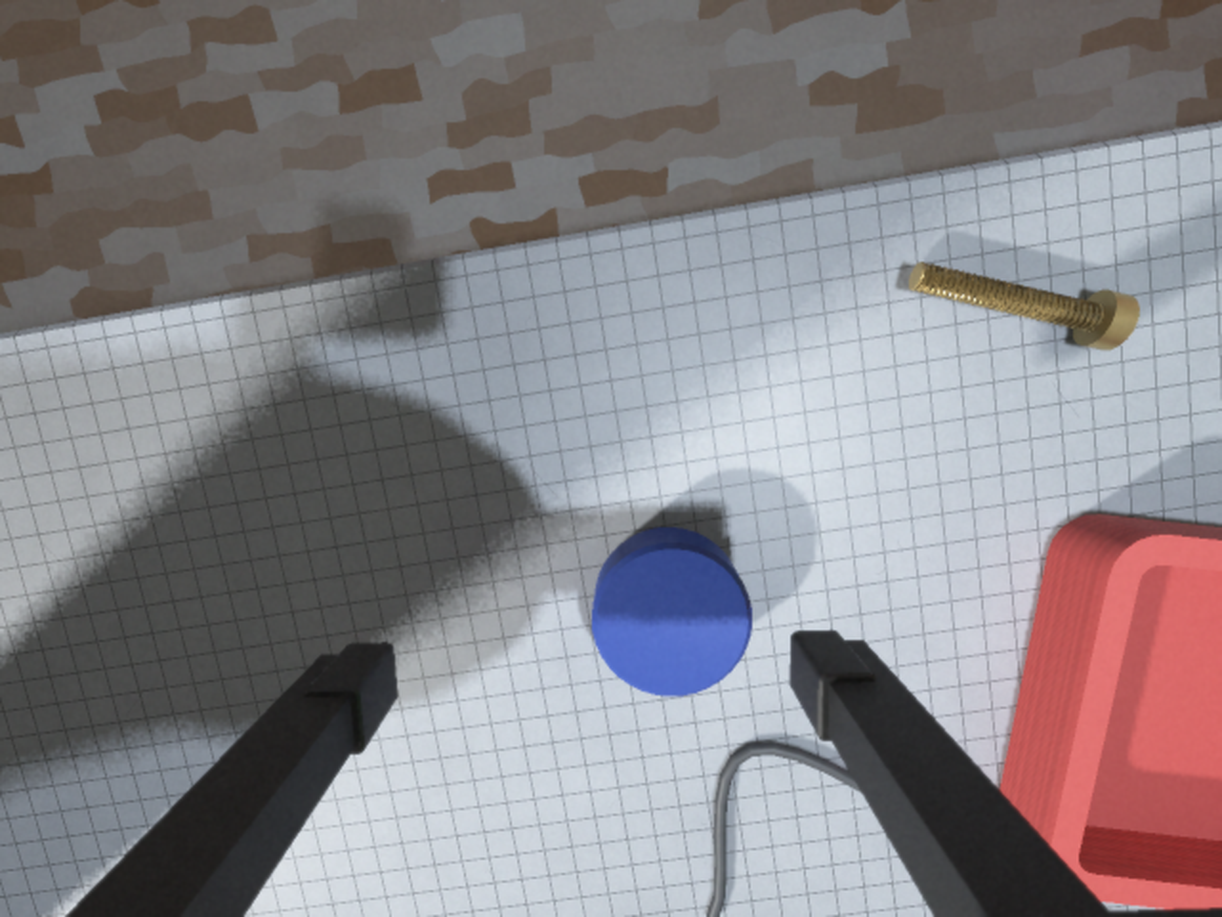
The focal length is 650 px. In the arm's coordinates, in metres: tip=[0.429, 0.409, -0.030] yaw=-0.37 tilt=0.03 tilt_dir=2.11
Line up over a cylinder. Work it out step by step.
Cylinder: at (671, 612)
Spot straight below the gripper: (602, 585)
Gap right in the image ≈ 0.018 m
Gap up in the image ≈ -0.007 m
Image right, in the arm's axes = (cos(yaw), sin(yaw)) = (cos(-0.37), sin(-0.37)) = (0.932, -0.362)
Image up, in the arm's axes = (-sin(yaw), cos(yaw)) = (0.362, 0.932)
Move = gap right × image right + gap up × image up = 0.018 × (0.932, -0.362) + (-0.007) × (0.362, 0.932) = (0.014, -0.013) m
Goal = tip + move = (0.429, 0.409) + (0.014, -0.013) = (0.443, 0.396) m
Distance to move = √(0.014² + (-0.013)²) = 0.019 m
Lined up to begin with (within 0.02 m)? 0.019 < 0.02, so yes
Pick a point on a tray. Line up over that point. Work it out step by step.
Tray: at (1152, 717)
Spot straight below the gripper: (602, 585)
Gap right in the image ≈ 0.162 m
Gap up in the image ≈ -0.049 m
Image right, in the arm's axes = (cos(yaw), sin(yaw)) = (cos(-0.37), sin(-0.37)) = (0.932, -0.362)
Image up, in the arm's axes = (-sin(yaw), cos(yaw)) = (0.362, 0.932)
Move = gap right × image right + gap up × image up = 0.162 × (0.932, -0.362) + (-0.049) × (0.362, 0.932) = (0.133, -0.104) m
Goal = tip + move = (0.429, 0.409) + (0.133, -0.104) = (0.562, 0.305) m
Distance to move = √(0.133² + (-0.104)²) = 0.169 m
Lined up to begin with (within 0.02 m)? 0.169 ≥ 0.02, so no
